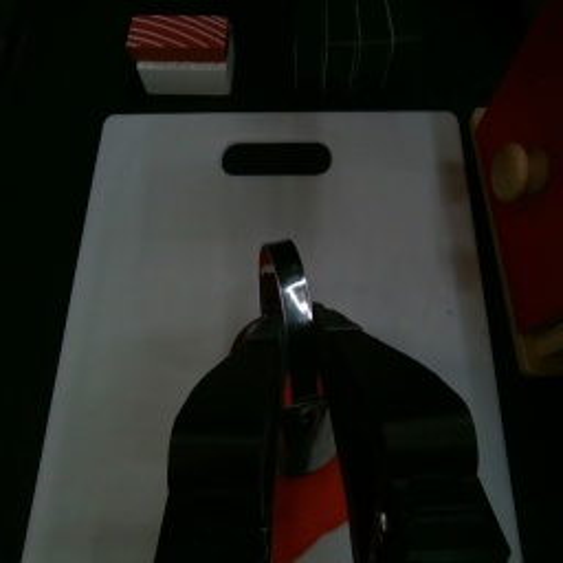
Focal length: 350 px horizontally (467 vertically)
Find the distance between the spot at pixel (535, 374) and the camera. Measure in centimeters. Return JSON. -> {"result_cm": 21.0}
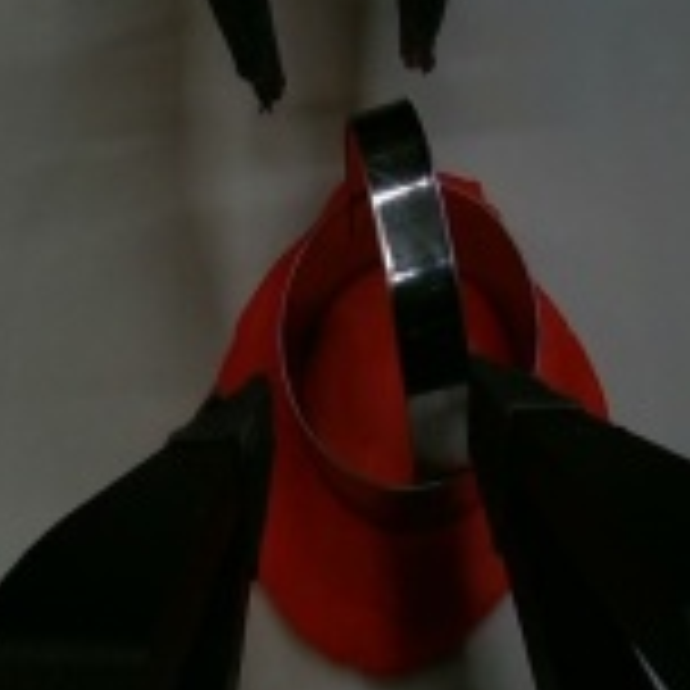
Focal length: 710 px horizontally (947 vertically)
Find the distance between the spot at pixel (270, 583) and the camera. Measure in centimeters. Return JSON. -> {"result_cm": 17.3}
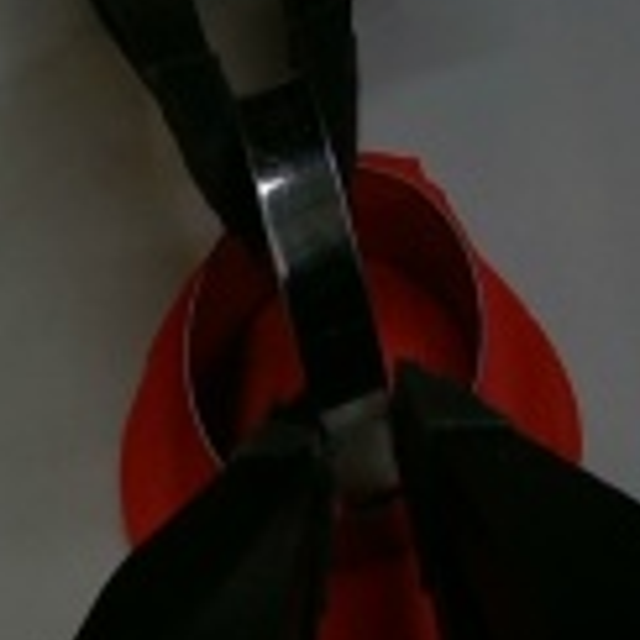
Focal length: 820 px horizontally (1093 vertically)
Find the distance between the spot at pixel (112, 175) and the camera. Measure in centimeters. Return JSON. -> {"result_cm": 22.4}
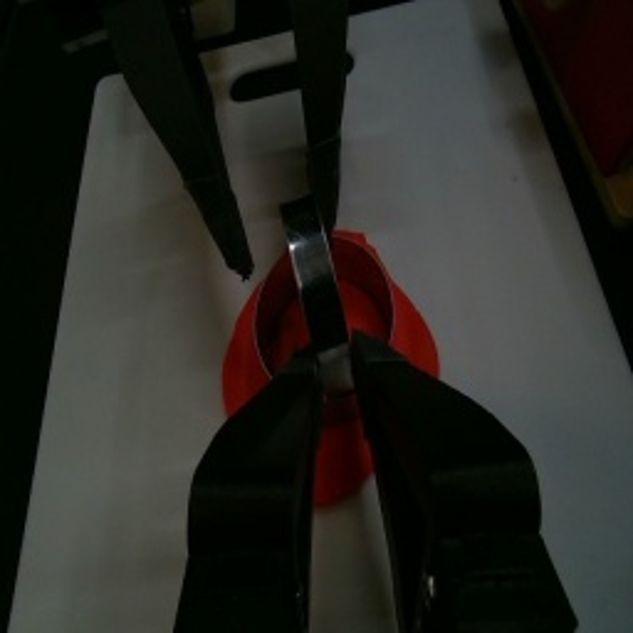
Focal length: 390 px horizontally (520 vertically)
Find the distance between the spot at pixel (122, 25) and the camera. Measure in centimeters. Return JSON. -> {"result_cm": 12.6}
